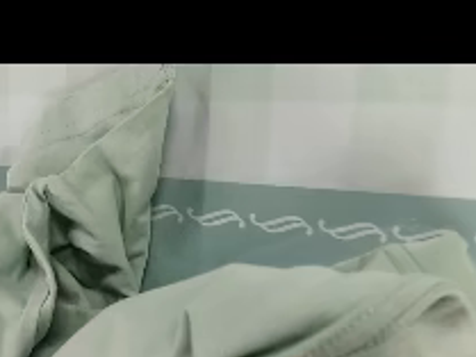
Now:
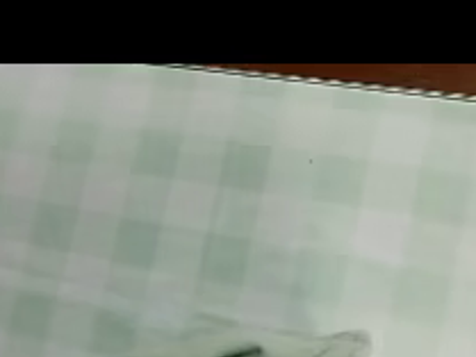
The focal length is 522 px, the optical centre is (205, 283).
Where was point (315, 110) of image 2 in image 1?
out of view
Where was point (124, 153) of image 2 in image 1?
out of view
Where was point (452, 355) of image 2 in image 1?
out of view
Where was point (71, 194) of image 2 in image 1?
out of view
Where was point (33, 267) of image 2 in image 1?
out of view
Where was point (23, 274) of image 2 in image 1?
out of view
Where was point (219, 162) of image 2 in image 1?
out of view
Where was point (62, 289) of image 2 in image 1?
out of view
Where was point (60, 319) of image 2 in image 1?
out of view
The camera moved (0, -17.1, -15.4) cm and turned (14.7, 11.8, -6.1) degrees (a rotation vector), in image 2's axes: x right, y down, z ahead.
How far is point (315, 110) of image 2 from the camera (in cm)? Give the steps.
In image 1: out of view, so can't triangulate
Depth by eye ≈ 44.3 cm
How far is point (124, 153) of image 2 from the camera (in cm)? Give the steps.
In image 1: out of view, so can't triangulate
Depth by eye ≈ 46.5 cm
